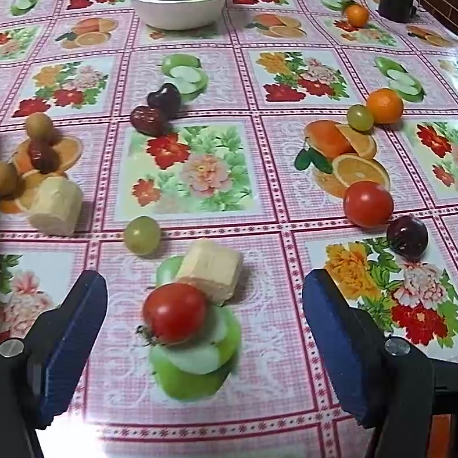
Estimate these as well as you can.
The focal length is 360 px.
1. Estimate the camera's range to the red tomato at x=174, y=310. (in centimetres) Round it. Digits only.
16
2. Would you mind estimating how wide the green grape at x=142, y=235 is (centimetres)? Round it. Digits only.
2
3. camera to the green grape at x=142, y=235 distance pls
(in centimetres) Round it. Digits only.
21
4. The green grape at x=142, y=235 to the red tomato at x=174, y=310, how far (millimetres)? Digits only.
58
